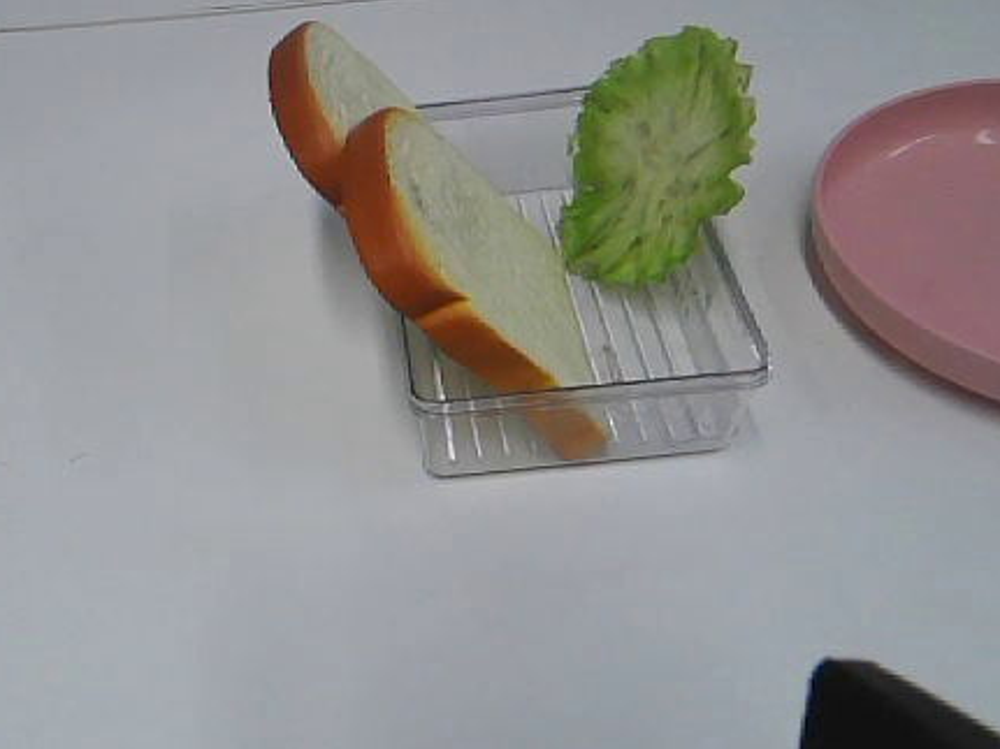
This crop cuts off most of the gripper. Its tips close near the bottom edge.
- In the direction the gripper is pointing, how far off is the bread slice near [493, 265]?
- 33 cm.
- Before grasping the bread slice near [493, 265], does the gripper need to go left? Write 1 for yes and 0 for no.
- 0
